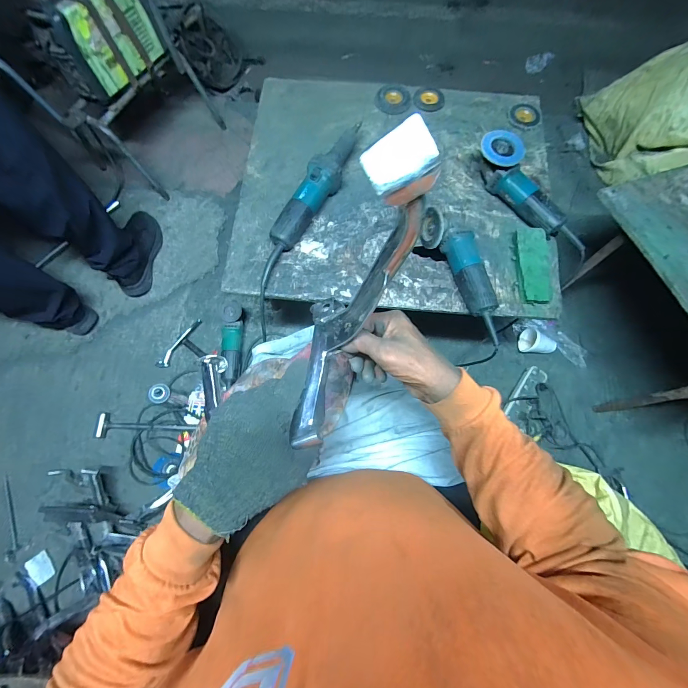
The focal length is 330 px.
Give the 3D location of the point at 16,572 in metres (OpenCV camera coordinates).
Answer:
(-0.894, 0.624, 0.890)

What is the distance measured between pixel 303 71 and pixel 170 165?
0.949 m

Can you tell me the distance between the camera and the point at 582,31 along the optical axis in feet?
5.377

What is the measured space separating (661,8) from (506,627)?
260.1cm

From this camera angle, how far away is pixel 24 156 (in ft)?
2.167

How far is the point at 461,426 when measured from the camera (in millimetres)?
333

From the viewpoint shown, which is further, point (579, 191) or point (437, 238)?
point (579, 191)

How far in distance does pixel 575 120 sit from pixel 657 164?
42.5 centimetres

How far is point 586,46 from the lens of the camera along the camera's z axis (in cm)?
162.1

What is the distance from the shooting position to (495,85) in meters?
1.638

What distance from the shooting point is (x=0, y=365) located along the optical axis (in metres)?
1.081

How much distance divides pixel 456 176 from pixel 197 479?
2.848 feet

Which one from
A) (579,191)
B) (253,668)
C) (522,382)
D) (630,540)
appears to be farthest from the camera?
(579,191)

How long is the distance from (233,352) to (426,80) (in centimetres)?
164.4

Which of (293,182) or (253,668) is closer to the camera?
(253,668)

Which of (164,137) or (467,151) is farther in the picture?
(164,137)

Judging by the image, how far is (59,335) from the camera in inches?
42.95

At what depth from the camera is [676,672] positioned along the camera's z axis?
0.596 feet

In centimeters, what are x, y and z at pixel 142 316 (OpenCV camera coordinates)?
(-69.0, -9.2, 111.9)

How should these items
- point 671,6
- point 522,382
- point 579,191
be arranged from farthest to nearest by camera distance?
point 671,6 > point 579,191 > point 522,382

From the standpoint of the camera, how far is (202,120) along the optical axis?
1372 millimetres

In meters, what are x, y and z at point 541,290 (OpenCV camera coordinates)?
(0.421, -0.113, 0.697)

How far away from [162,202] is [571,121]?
63.99 inches
